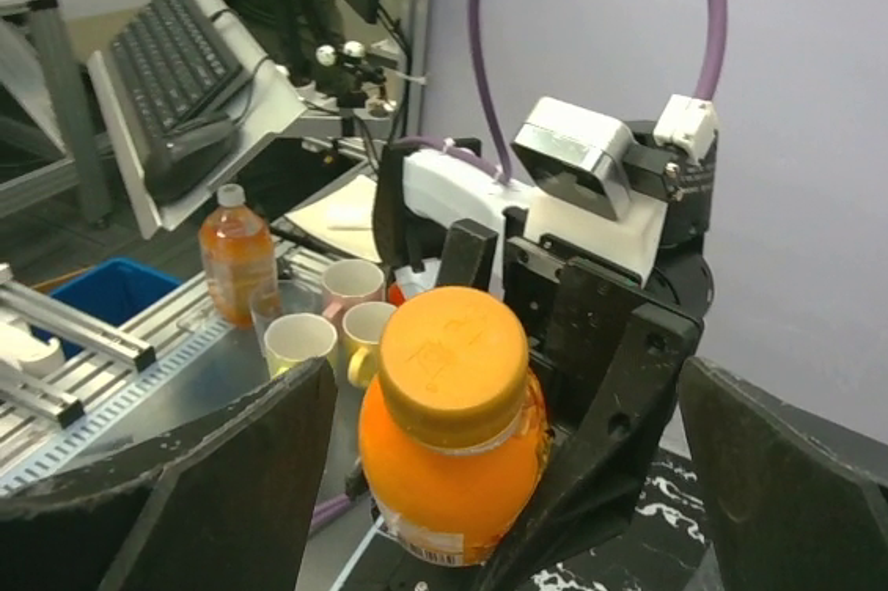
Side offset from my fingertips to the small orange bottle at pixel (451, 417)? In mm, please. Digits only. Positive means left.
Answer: 12
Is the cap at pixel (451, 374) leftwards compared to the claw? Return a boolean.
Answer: True
